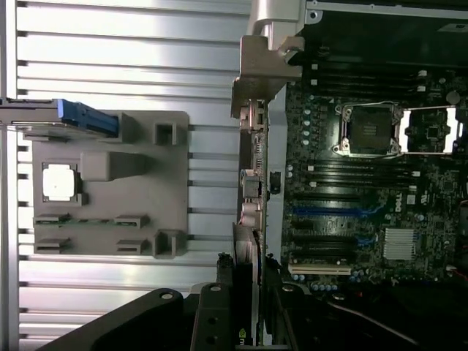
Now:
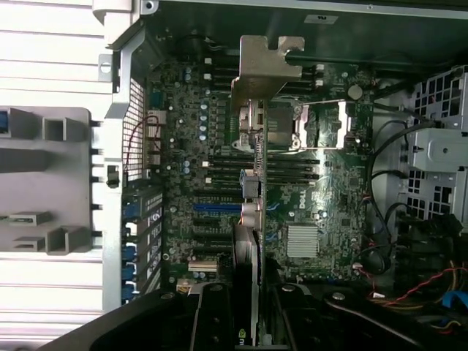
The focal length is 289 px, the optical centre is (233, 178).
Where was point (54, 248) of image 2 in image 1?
[160, 251]
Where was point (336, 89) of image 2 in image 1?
[433, 95]
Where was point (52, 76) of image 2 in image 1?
[151, 80]
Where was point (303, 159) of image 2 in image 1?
[400, 163]
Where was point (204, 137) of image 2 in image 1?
[307, 142]
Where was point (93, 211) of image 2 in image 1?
[189, 215]
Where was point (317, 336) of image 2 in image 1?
on the gripper
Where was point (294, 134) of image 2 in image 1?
[392, 139]
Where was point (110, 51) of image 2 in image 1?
hidden
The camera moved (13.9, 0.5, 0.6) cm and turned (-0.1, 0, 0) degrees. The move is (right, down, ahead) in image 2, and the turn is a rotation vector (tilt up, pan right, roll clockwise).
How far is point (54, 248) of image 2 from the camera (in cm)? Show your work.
In image 1: (160, 251)
Lens distortion: small
Without the rotation = (160, 251) rotated by (0.1, 0, 0) degrees = (160, 250)
Disparity in x = 160 - 54 = 106 px
Pixels from centre = 160 - 233 = -73 px
Depth = (focal length * move right - pixels from centre * move ahead) / disparity = (289 * 13.9 - (-73) * 0.6) / 106 = (4017.1 - (-43.8)) / 106 = 4060.9 / 106 = 38.3 cm
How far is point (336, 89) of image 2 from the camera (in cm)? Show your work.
In image 1: (433, 95)
Lens distortion: small
Without the rotation = (433, 95) rotated by (0.1, 0, 0) degrees = (433, 94)
Disparity in x = 433 - 336 = 97 px
Pixels from centre = 433 - 233 = 200 px
Depth = (focal length * move right - pixels from centre * move ahead) / disparity = (289 * 13.9 - 200 * 0.6) / 97 = (4017.1 - 120) / 97 = 3897.1 / 97 = 40.2 cm
